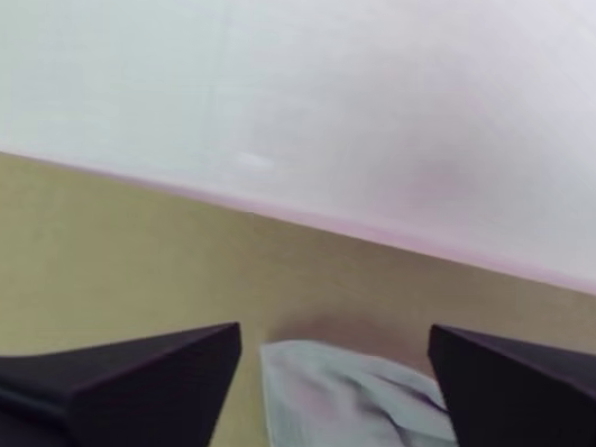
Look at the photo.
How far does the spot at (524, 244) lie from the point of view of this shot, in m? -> 0.296
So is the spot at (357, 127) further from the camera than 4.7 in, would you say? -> yes
